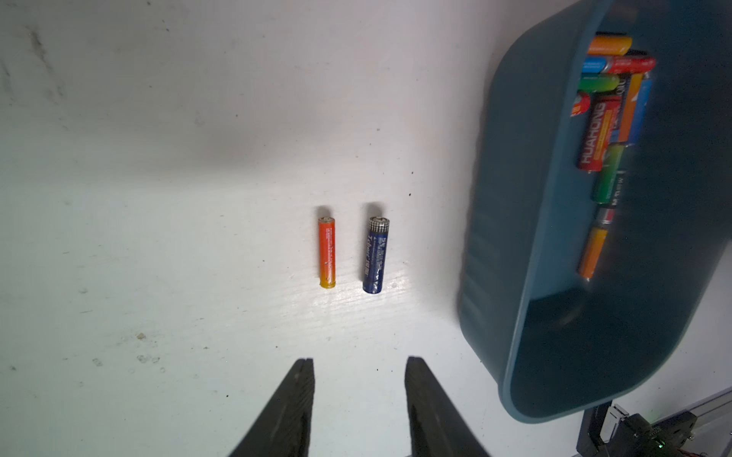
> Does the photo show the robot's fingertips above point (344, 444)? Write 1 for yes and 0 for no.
1
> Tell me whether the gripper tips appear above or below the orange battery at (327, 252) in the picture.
below
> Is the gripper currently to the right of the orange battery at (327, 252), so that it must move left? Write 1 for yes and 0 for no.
1
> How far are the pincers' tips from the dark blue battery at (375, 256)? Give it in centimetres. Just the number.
7.6
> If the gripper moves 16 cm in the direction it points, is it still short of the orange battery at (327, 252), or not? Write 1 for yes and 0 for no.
0
